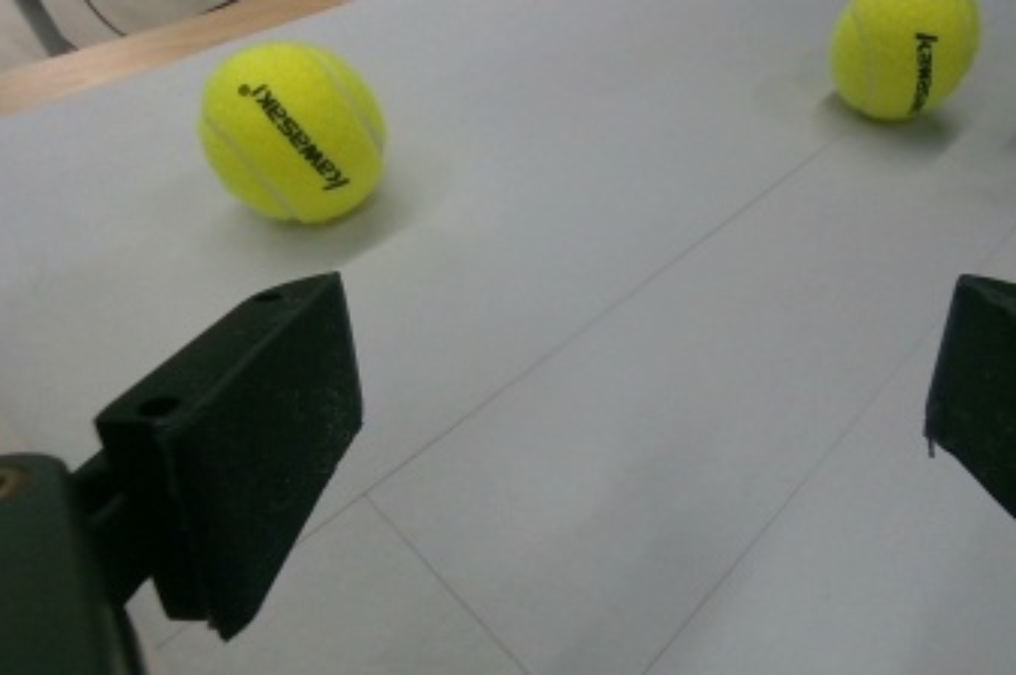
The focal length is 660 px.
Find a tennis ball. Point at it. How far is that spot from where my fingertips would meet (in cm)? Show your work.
Where the fingertips would meet: pixel (631, 333), depth ≈ 10.8 cm
Tennis ball: pixel (290, 125), depth ≈ 22.6 cm
Ahead = object depth − fingertip depth = 22.6 − 10.8 = 11.8 cm
Right of the fingertips ≈ -11.3 cm
Down from the fingertips ≈ -7.8 cm
Distance = √(ahead² + right² + down²) = √(11.8² + (-11.3)² + (-7.8)²) = 18.1 cm
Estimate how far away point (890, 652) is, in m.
0.168
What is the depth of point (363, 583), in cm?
17.4
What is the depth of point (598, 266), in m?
0.258
